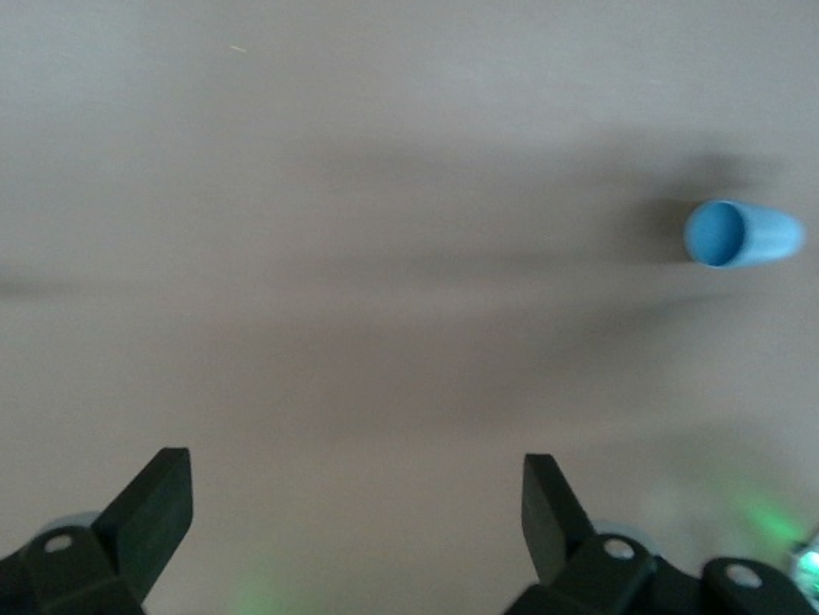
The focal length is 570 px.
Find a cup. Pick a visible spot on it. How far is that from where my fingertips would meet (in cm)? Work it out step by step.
Where the fingertips would meet: at (358, 485), depth ≈ 16.4 cm
Cup: at (727, 232), depth ≈ 65.3 cm
Ahead = object depth − fingertip depth = 65.3 − 16.4 = 48.9 cm
Right of the fingertips ≈ 40.0 cm
Down from the fingertips ≈ -10.8 cm
Straight-line distance = √(ahead² + right² + down²) = √(48.9² + 40.0² + (-10.8)²) = 64.1 cm
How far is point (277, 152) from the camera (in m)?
0.52
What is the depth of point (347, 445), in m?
0.63
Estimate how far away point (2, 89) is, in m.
0.44
